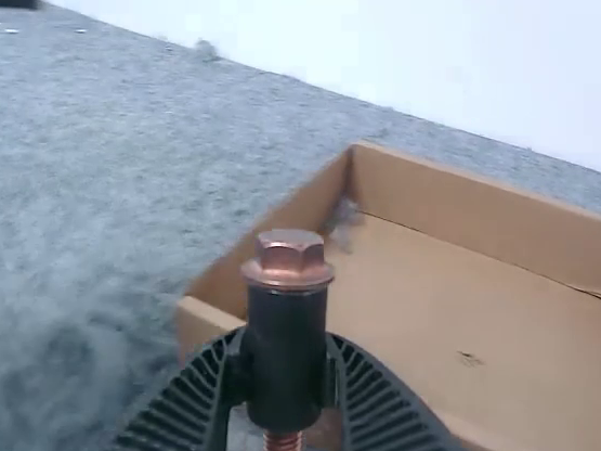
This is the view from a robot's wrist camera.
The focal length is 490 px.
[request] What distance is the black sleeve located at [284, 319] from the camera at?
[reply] 104 millimetres
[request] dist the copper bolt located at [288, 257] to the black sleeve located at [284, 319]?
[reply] 13 millimetres
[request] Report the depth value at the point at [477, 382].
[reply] 196 millimetres
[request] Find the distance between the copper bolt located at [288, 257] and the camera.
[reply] 104 millimetres
